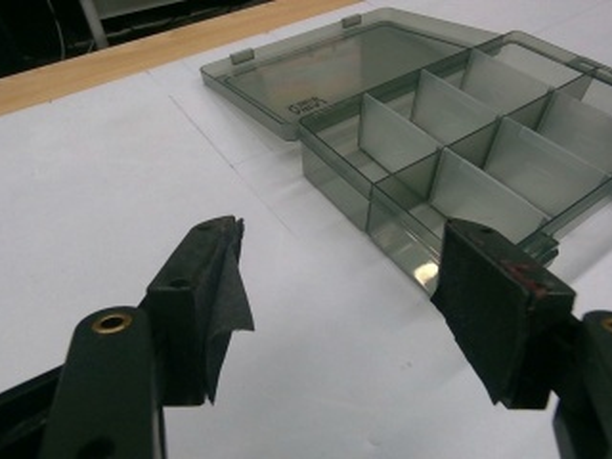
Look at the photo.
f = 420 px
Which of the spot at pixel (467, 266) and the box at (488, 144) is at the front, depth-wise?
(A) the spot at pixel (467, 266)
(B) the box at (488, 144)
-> (A) the spot at pixel (467, 266)
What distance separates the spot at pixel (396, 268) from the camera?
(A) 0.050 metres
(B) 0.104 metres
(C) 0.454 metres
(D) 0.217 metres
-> (D) 0.217 metres
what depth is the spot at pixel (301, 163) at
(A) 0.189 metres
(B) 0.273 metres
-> (B) 0.273 metres
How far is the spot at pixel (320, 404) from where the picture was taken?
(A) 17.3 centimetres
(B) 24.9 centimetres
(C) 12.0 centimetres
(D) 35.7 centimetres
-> (A) 17.3 centimetres
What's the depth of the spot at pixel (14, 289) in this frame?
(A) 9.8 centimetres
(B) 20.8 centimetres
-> (B) 20.8 centimetres
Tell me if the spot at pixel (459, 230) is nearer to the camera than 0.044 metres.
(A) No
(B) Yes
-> (A) No
